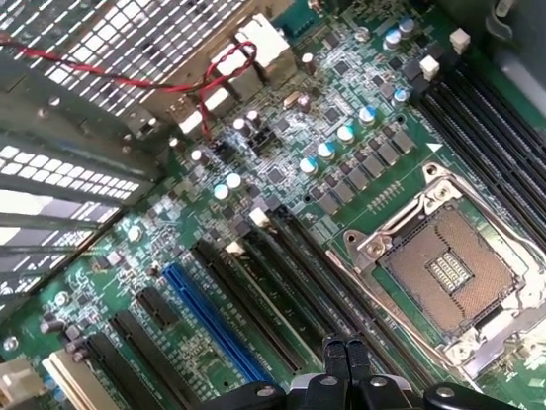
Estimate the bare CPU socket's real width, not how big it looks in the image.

About 5.8 cm.

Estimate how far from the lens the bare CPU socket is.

About 20.6 cm.

